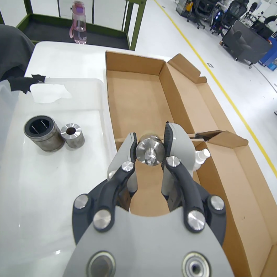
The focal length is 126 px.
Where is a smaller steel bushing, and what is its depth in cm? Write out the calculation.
Location: (73, 135)
Edge pixels: (66, 124), (80, 147)
Size in the image = sqrt((80 - 66)**2 + (147 - 124)**2) = 27 px
Actual size ~ 6.1 cm
Distance = focal length * actual size / size in the image = 126 * 6.1 / 27 = 28.5 cm
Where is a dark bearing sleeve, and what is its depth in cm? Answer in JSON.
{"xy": [43, 133], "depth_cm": 22.6}
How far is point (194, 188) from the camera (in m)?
0.07
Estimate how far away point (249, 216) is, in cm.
30.4
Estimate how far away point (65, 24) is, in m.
0.79
